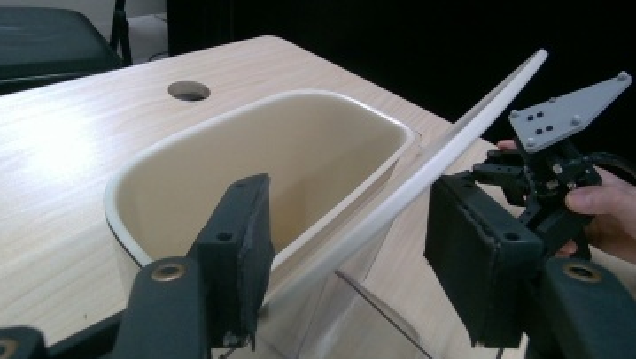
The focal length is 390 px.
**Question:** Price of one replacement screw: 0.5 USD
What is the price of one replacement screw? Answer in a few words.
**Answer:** 0.5 USD

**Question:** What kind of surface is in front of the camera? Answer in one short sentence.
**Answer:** It is a table with a pale wood-grain top and a round hole in it.

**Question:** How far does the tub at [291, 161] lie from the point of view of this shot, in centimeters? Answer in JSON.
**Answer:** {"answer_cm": 24.0}

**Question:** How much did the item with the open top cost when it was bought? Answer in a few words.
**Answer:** Can't tell from the photo.

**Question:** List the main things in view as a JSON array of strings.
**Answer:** ["cream open container", "thin cream lid", "black gripper jaws", "table", "hand", "black device with a grey plate", "dark chair"]

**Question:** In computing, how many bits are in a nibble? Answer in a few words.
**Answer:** Four bits

